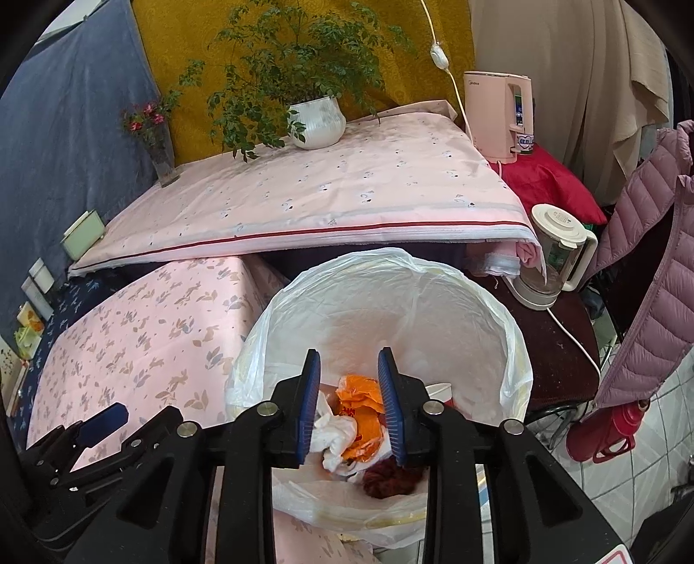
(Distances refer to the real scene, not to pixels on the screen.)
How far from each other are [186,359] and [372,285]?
230 mm

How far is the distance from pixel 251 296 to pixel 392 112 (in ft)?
2.494

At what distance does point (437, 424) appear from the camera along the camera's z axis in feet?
0.211

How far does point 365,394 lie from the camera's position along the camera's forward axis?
284 millimetres

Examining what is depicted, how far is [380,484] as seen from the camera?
241 millimetres

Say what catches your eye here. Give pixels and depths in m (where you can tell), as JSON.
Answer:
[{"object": "water dispenser", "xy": [499, 113]}, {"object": "puffer jacket", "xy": [674, 289]}, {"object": "kettle", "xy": [555, 256], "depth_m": 0.454}, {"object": "potted plant", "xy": [317, 122], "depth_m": 0.579}]

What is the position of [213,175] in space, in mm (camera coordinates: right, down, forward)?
(-417, -360, 700)

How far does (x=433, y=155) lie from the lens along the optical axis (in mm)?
478

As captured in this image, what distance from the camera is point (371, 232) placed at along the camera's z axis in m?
0.330

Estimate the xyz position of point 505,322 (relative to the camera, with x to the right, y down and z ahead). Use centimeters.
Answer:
(13.2, 2.6, 19.8)

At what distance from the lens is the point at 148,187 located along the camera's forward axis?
0.980 m

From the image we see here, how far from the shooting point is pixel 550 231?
398 mm

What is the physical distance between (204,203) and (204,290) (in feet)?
0.975

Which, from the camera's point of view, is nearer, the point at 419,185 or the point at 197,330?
the point at 197,330

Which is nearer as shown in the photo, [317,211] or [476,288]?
[476,288]

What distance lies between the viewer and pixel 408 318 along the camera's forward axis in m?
0.321

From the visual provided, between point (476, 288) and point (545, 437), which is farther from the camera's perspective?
point (545, 437)

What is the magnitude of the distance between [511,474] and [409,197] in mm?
350
